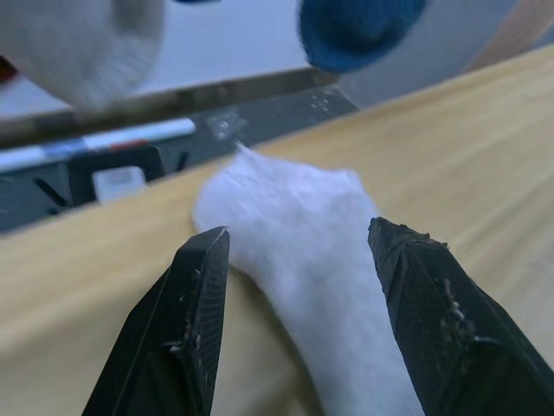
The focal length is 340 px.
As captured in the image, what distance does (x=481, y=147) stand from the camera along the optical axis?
0.245 m

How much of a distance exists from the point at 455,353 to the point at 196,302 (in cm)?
4.9

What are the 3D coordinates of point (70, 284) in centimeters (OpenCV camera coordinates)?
(-8.2, 3.0, 13.5)

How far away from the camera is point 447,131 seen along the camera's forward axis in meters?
0.247

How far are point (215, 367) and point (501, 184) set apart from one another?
230 millimetres

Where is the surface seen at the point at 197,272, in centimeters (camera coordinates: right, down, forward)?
(-1.6, 1.3, 7.2)

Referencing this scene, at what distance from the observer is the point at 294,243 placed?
0.147m

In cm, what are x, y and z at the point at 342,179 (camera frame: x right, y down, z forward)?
(3.3, -1.5, 17.1)

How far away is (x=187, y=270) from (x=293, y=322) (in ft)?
0.228

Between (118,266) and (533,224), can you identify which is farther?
(533,224)

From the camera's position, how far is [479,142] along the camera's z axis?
9.76 inches

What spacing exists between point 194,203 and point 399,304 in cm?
10.4

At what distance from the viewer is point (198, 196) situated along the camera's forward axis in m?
0.158

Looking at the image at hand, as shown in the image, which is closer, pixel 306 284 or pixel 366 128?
pixel 306 284

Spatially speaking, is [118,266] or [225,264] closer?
[225,264]

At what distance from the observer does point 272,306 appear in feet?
0.435

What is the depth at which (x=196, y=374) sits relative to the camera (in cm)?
6.2

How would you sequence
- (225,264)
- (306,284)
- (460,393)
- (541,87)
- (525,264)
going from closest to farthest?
(460,393) → (225,264) → (306,284) → (525,264) → (541,87)

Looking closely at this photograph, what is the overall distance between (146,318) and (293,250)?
0.285 feet

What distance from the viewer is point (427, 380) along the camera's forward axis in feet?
0.229

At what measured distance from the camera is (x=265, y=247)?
0.144m

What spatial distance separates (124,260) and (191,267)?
8.4 centimetres

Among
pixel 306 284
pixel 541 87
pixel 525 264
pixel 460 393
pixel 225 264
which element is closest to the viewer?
pixel 460 393
